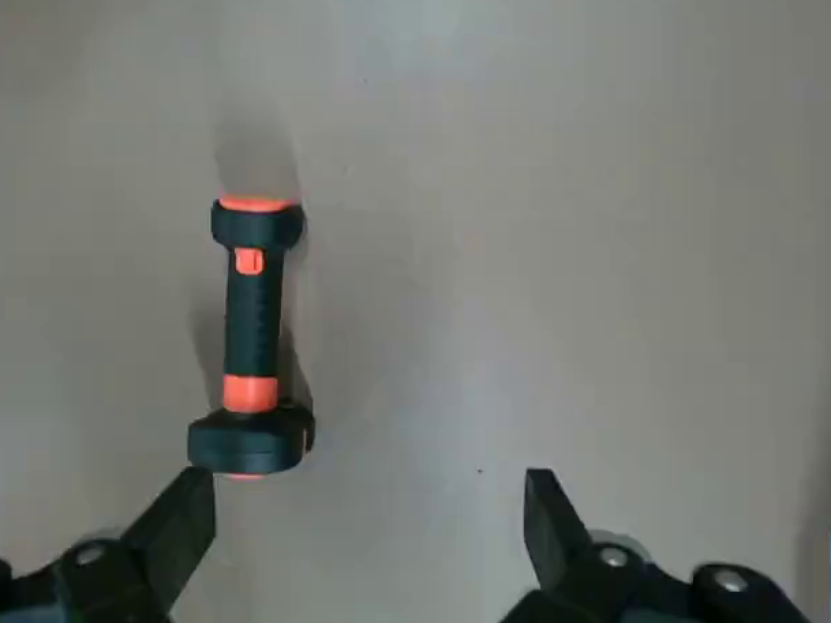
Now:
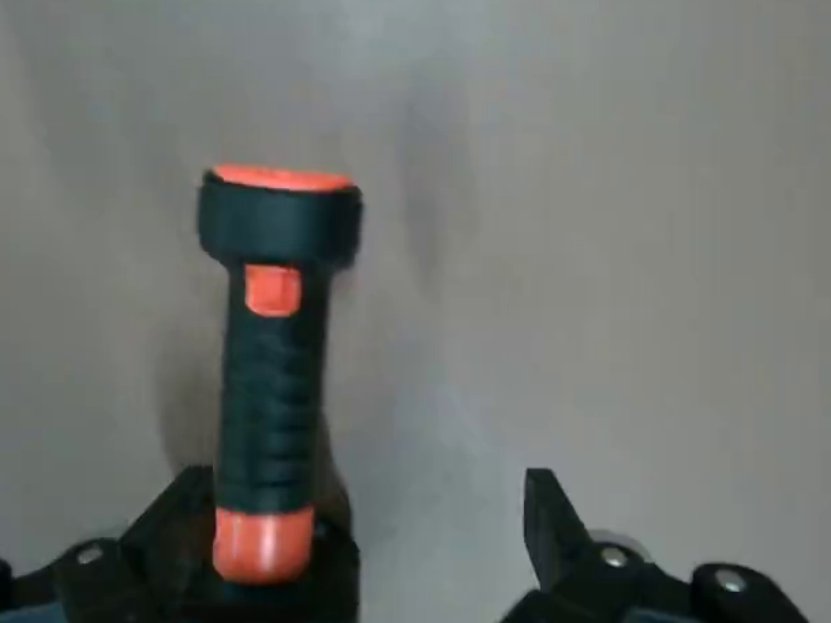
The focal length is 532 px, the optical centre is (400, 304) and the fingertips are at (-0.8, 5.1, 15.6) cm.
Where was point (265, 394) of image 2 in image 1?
[249, 315]
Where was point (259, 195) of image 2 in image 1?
[240, 214]
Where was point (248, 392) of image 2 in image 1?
[240, 313]
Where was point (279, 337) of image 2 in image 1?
[254, 284]
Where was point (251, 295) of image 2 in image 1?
[238, 263]
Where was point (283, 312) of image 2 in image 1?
[254, 272]
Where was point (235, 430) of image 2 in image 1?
[233, 333]
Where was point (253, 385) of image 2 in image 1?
[242, 310]
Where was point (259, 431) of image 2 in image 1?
[246, 333]
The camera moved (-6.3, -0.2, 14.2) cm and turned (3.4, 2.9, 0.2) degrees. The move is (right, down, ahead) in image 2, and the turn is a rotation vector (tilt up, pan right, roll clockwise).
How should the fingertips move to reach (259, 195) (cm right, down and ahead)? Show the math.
Same point in image 1: (240, 214)
Lens distortion: small
Corrected for the turn = (240, 214) rotated by (-3.4, -2.9, -0.2) degrees = (211, 246)
Shift in y = 246 - 195 = 51 px
Pixels from centre = 246 - 304 = -58 px
Depth = (focal length × move down - pixels from centre × move ahead) / shift = (532 × (-0.2) - (-58) × 14.2) / 51 = (-106.4 - (-823.6)) / 51 = 717.2 / 51 = 14.1 cm
Right of the camera = (x - centre x) × depth / focal length = (259 - 400) × 14.1 / 532 = -3.7 cm
Down from the camera = (y - centre y) × depth / focal length = (195 - 304) × 14.1 / 532 = -2.9 cm
Offset = (right, down, depth) - fingertips = (-3.7, -2.9, 14.1) - (-0.8, 5.1, 15.6) = (-2.9, -8.0, -1.5) cm
Would the fingertips close on that exact spot? no
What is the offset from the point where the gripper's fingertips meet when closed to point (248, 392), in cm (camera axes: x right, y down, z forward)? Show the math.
Same point in image 1: (240, 313)
Lens distortion: small
Corrected for the turn = (240, 313) rotated by (-3.4, -2.9, -0.2) degrees = (210, 346)
Shift in y = 346 - 392 = -46 px
Pixels from centre = 346 - 304 = 42 px
Depth = (focal length × move down - pixels from centre × move ahead) / shift = (532 × (-0.2) - 42 × 14.2) / (-46) = (-106.4 - 596.4) / (-46) = -702.8 / (-46) = 15.3 cm
Right of the camera = (x - centre x) × depth / focal length = (248 - 400) × 15.3 / 532 = -4.4 cm
Down from the camera = (y - centre y) × depth / focal length = (392 - 304) × 15.3 / 532 = 2.5 cm
Offset = (right, down, depth) - fingertips = (-4.4, 2.5, 15.3) - (-0.8, 5.1, 15.6) = (-3.6, -2.6, -0.3) cm
Would the fingertips close on that exact spot? no
